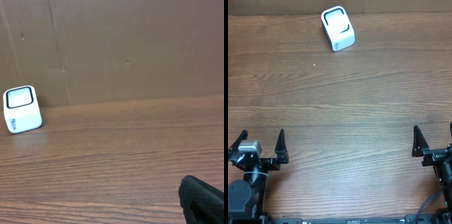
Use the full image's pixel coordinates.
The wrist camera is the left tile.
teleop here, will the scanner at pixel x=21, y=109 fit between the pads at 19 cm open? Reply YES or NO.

YES

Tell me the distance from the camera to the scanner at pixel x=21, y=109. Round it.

Approximately 52 cm

